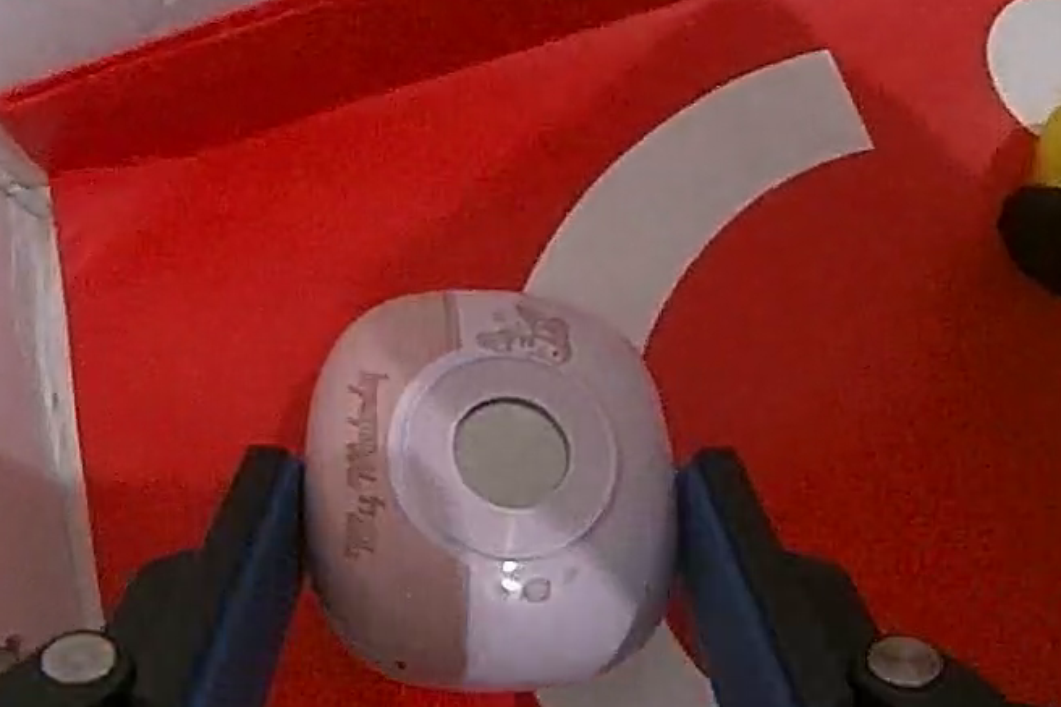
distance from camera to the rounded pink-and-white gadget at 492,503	0.106 meters
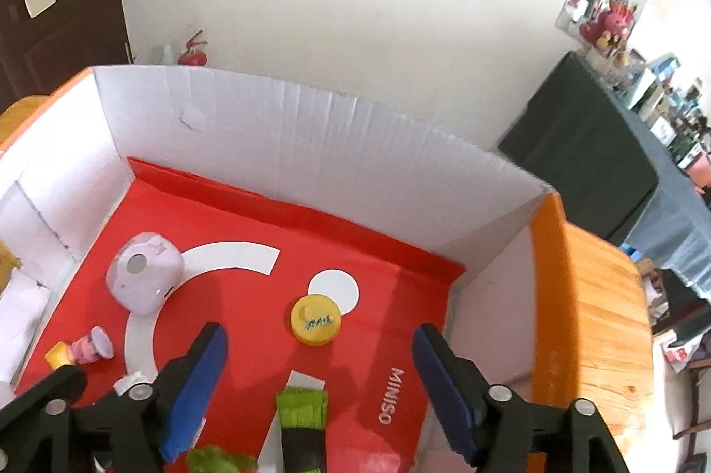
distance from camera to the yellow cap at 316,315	0.174 meters
